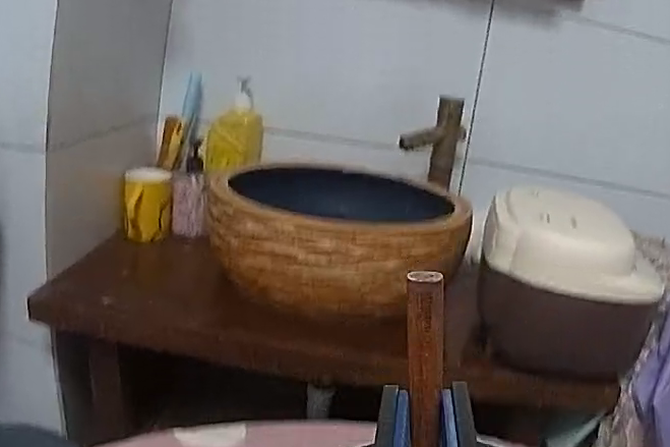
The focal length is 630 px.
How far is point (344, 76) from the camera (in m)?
1.11
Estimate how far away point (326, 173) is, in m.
1.06
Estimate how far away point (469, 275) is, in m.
1.05
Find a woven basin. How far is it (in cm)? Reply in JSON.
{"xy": [324, 242], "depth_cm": 74.0}
